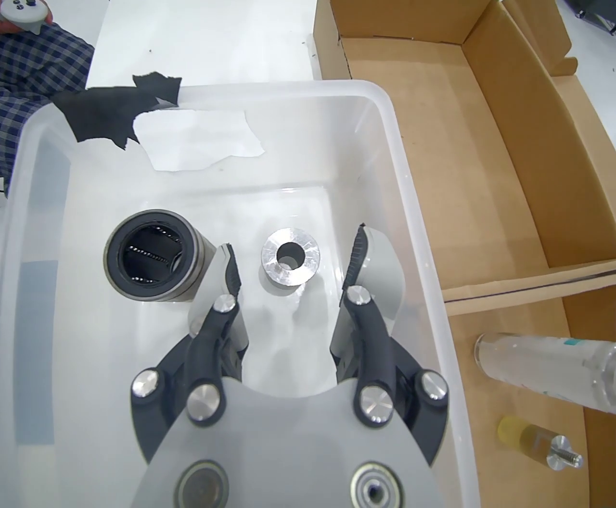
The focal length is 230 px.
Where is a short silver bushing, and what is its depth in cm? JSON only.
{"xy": [289, 254], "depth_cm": 16.0}
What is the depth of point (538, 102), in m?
0.208
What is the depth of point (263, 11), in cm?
27.5
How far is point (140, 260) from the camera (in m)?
0.139
